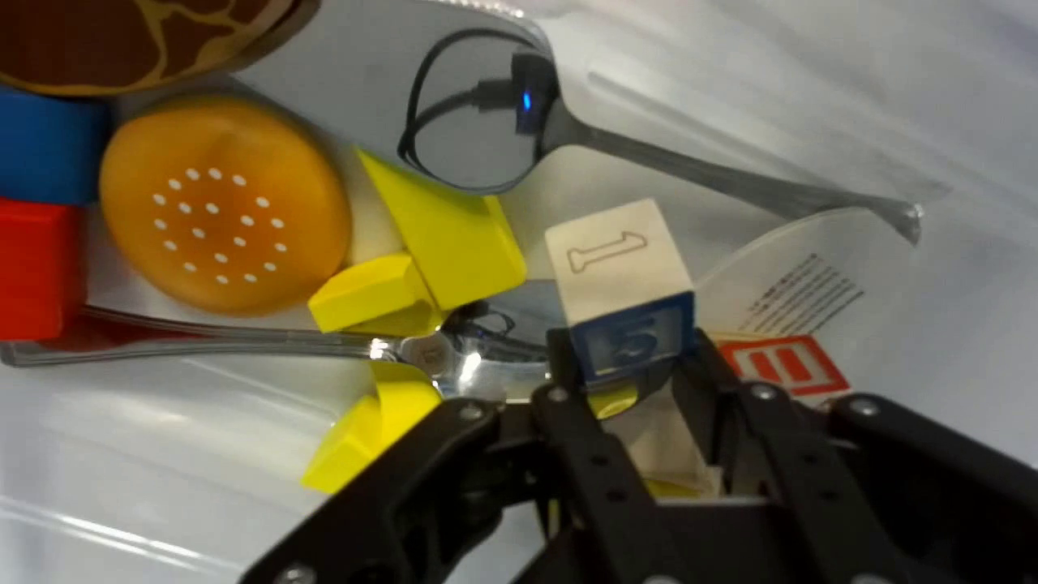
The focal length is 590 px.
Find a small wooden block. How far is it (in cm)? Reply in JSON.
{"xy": [619, 259], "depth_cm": 14.3}
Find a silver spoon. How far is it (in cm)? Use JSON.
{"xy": [616, 144], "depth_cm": 18.3}
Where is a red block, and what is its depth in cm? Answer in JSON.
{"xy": [37, 272], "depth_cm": 18.2}
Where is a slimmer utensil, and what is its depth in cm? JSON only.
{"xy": [275, 342], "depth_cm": 20.9}
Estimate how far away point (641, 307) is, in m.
0.135
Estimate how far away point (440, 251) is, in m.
0.181
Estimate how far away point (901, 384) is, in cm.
21.6
